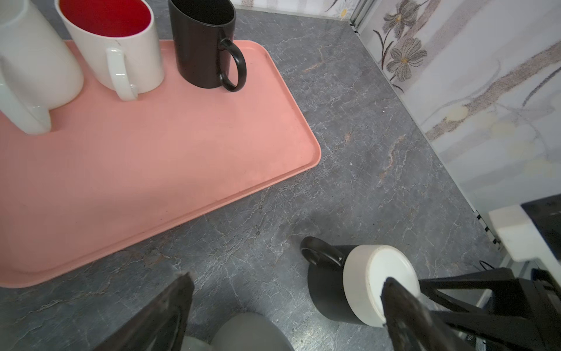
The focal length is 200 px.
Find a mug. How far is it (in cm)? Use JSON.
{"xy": [112, 28], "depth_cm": 23.9}
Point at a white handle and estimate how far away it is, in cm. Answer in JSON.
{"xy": [127, 90], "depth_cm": 22.2}
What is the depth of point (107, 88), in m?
0.26
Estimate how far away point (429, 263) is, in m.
0.35
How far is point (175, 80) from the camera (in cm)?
30.0
